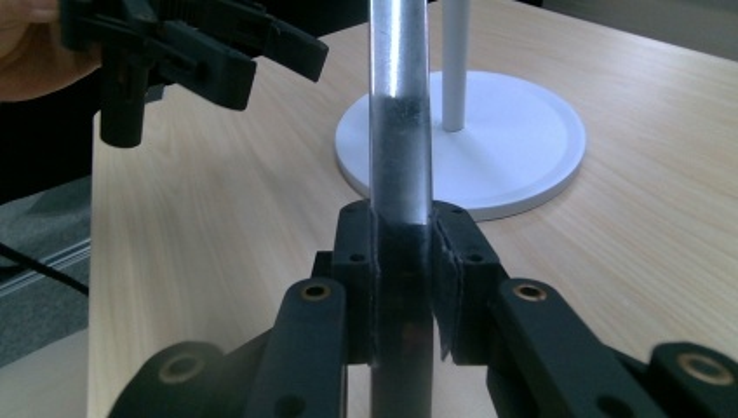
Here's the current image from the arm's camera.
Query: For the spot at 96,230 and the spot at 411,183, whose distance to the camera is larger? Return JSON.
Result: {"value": "spot at 96,230"}
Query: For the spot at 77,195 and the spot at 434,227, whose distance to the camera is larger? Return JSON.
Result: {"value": "spot at 77,195"}
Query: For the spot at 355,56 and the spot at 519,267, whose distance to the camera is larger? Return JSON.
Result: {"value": "spot at 355,56"}
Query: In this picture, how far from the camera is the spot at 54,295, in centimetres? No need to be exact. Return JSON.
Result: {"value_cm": 112}
